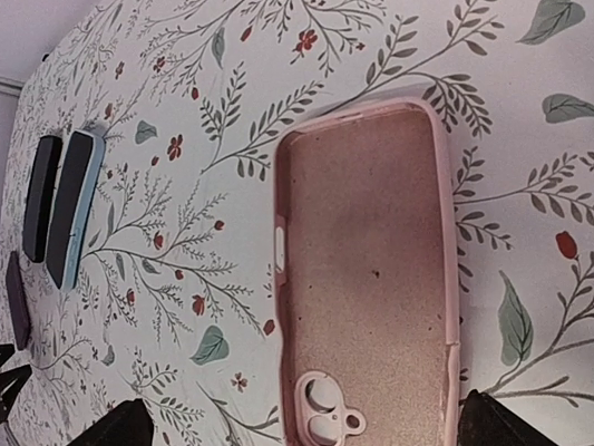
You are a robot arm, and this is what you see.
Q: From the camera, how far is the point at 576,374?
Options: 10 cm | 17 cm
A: 10 cm
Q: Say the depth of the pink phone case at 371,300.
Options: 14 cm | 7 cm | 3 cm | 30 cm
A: 14 cm
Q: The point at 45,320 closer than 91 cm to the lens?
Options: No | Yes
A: Yes
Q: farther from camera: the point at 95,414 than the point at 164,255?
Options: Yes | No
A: Yes
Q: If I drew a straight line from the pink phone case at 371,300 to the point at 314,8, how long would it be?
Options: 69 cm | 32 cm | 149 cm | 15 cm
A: 15 cm
